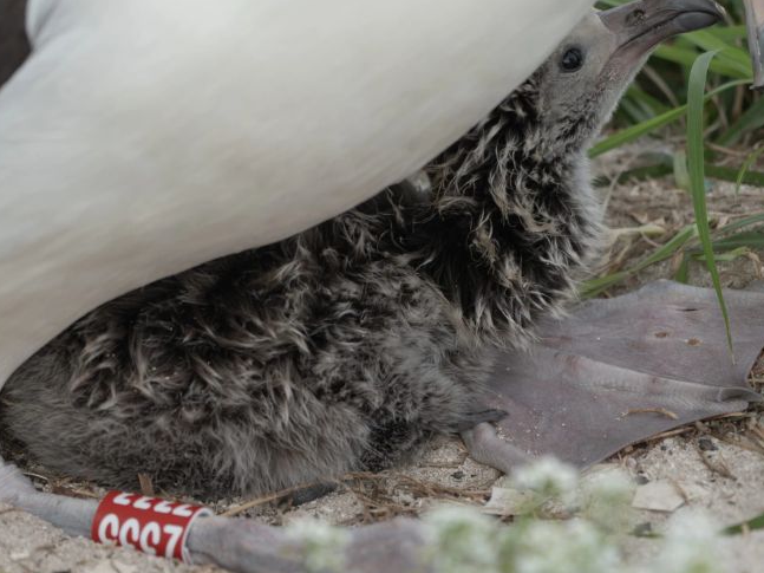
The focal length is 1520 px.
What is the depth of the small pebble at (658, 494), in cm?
320.9
